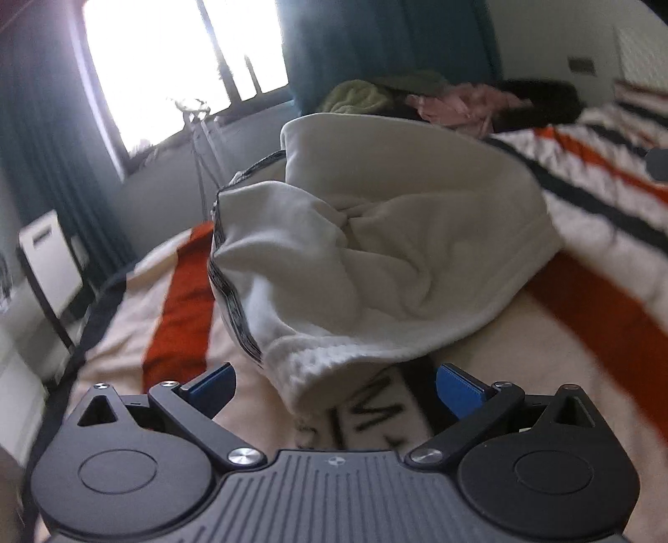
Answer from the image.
Q: What's the distance from my viewpoint to point (324,513)?
A: 4.6 cm
Q: What's the distance from my viewpoint to point (538,73)?
A: 119.3 cm
Q: What's the distance from my viewpoint to point (355,417)?
A: 20.0 cm
Q: What's the distance from my viewpoint to point (280,495)?
A: 5.0 cm
